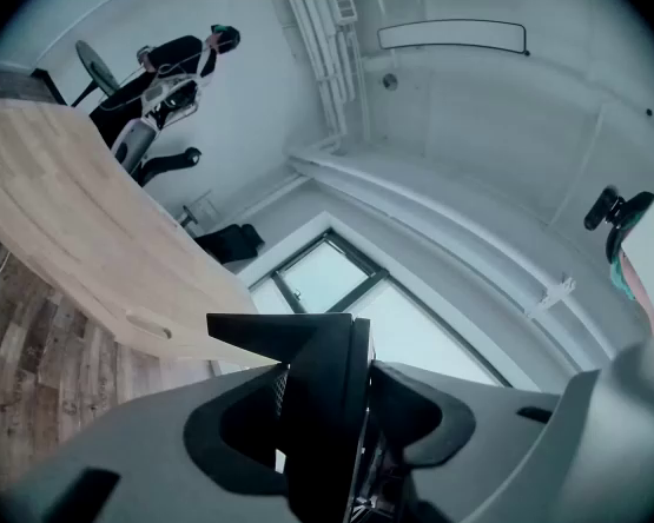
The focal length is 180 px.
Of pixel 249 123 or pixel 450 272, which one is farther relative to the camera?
pixel 249 123

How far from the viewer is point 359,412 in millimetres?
67

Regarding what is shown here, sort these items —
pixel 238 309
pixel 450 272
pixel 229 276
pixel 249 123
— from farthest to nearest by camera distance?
pixel 249 123 → pixel 450 272 → pixel 229 276 → pixel 238 309

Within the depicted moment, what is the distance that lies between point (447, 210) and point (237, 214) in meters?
2.23

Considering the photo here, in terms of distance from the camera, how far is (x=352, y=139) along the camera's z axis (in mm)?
2488

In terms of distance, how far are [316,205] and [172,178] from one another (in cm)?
182.3

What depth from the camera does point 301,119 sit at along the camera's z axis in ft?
7.26

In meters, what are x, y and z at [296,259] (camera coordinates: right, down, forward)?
(-0.369, -0.024, 2.129)

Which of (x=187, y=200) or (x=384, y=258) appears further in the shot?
(x=187, y=200)

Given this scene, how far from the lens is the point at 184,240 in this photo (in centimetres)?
74.2

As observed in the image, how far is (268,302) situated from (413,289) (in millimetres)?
1499

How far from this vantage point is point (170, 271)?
0.49 m

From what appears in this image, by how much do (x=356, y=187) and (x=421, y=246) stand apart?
2.637ft

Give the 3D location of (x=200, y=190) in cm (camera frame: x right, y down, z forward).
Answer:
(-163.2, -95.9, 197.5)

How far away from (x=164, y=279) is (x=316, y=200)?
2018 mm

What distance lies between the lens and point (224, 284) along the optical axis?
89.2 centimetres

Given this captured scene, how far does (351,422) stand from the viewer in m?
0.07

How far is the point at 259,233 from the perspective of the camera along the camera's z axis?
213.6 cm

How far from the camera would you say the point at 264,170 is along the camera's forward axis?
2368 mm

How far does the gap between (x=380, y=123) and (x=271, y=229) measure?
2163 mm

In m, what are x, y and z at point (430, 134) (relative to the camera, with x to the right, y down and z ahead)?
(1.233, -1.538, 1.743)

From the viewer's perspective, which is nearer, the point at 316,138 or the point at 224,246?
the point at 224,246

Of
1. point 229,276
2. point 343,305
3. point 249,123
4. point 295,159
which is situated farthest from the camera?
point 295,159
